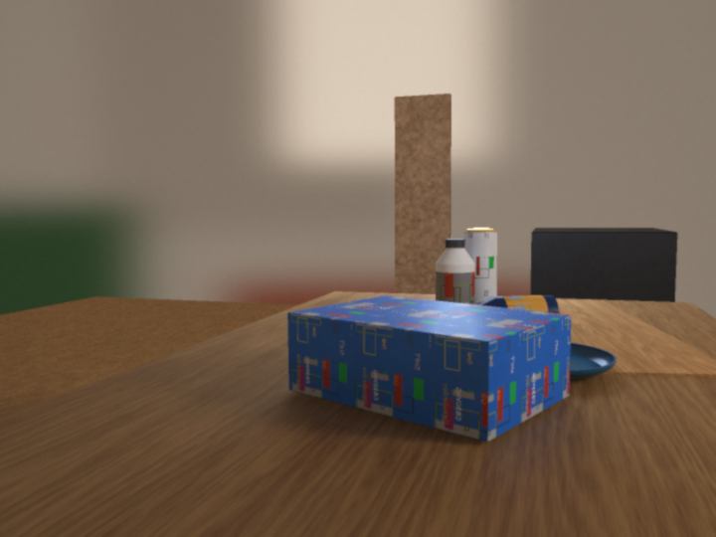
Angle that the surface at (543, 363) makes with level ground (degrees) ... 90 degrees
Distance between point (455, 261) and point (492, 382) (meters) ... 0.499 m
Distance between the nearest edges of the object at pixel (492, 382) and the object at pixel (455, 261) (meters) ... 0.275 m
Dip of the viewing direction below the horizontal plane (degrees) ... 5 degrees
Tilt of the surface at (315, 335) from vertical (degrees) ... 0 degrees
